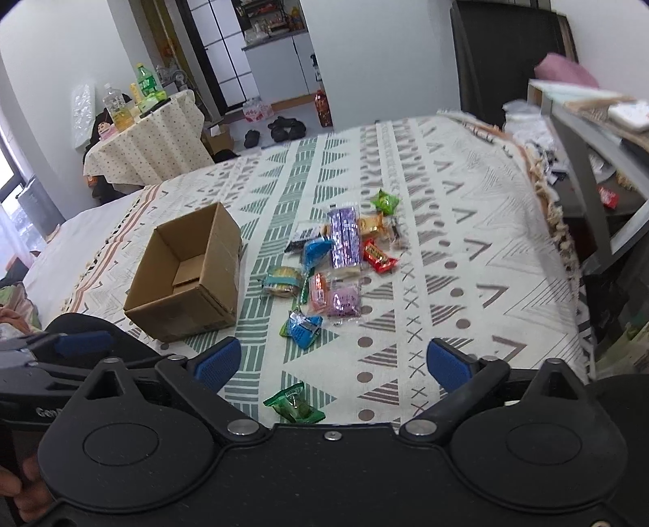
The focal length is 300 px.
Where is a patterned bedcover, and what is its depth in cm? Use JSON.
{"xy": [481, 280], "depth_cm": 36.3}
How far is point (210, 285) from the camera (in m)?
0.372
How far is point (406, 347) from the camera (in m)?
0.343
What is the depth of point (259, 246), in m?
0.538
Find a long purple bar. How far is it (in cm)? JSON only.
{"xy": [345, 253], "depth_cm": 42.4}
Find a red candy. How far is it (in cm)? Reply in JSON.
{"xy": [379, 260], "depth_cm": 42.2}
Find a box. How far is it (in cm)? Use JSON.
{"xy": [201, 279], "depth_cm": 35.9}
